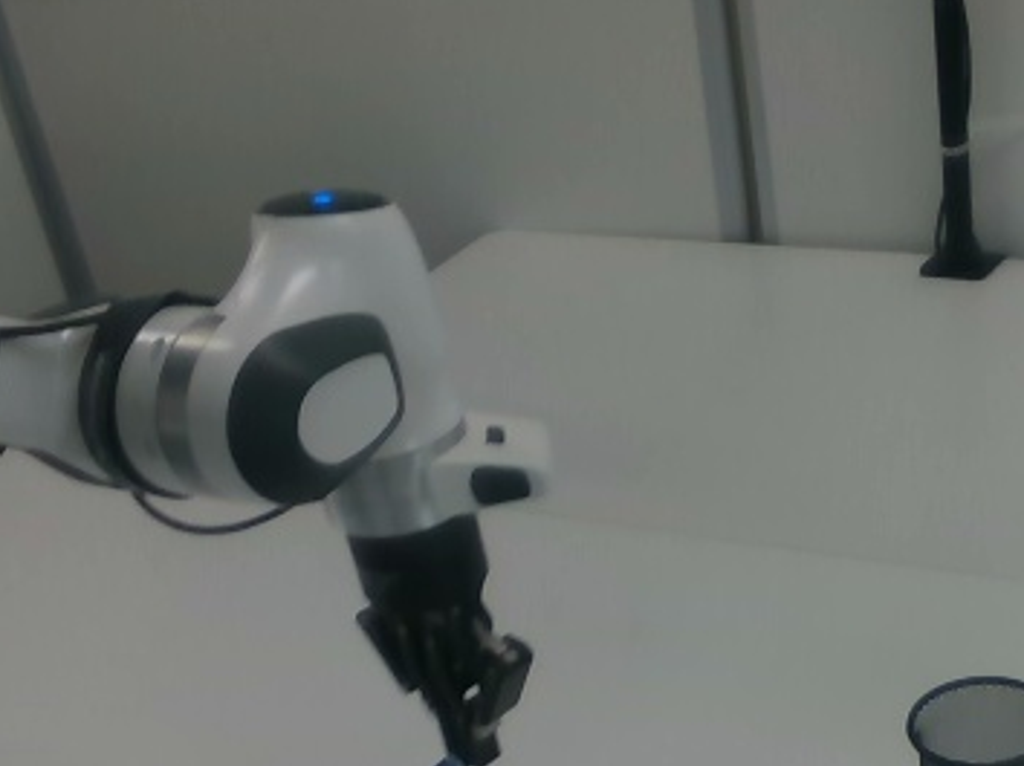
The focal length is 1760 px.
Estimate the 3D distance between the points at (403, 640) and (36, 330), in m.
0.277
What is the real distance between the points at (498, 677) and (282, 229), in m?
0.276
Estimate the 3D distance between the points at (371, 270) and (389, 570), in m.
0.175
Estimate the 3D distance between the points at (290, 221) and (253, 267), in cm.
3.0
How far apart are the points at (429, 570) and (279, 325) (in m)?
0.183
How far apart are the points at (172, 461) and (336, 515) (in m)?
0.125
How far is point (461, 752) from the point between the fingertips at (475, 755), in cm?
0.9
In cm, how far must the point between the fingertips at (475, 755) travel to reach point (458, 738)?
1.6
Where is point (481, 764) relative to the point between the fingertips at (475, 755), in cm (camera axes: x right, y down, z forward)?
0.6, 0.4, -1.5
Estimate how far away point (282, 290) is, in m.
0.856
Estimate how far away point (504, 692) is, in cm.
102.0
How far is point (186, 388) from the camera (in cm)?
83.7
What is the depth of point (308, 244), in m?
0.868
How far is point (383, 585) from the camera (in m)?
0.986
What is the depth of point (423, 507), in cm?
95.4
